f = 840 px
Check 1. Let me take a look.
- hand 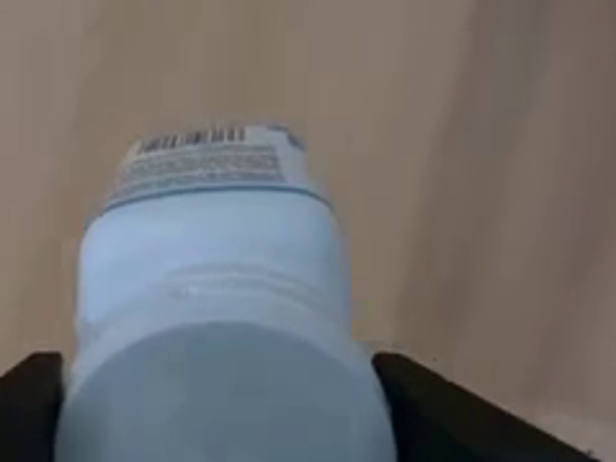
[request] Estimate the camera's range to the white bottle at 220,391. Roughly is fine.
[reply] The camera is 0.09m from the white bottle at 220,391.
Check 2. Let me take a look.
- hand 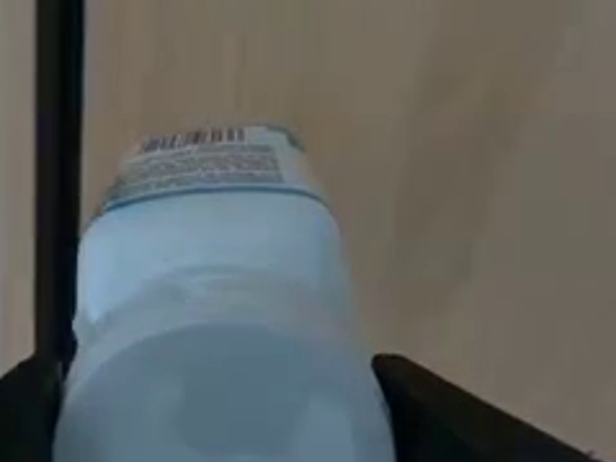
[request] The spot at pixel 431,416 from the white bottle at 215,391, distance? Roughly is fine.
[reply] About 0.02m.
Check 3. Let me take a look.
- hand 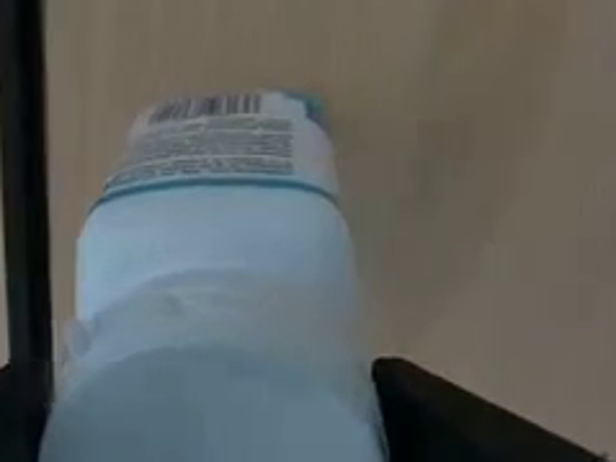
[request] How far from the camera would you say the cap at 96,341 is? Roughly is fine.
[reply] About 0.09m from the camera.
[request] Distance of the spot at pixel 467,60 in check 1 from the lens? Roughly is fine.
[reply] The spot at pixel 467,60 in check 1 sits about 0.32m away.
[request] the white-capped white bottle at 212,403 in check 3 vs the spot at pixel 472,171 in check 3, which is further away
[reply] Probably the spot at pixel 472,171 in check 3.
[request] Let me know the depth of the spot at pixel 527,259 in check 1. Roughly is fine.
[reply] That's 0.32m.
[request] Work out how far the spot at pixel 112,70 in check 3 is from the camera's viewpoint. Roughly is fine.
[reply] About 0.15m.
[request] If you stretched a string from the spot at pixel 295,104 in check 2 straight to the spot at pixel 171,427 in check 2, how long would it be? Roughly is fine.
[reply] Estimated: 0.10m.
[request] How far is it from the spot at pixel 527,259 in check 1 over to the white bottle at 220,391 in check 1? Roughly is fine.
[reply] Around 0.25m, point to point.
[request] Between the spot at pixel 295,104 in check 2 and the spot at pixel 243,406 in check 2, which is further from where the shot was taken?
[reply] The spot at pixel 295,104 in check 2.
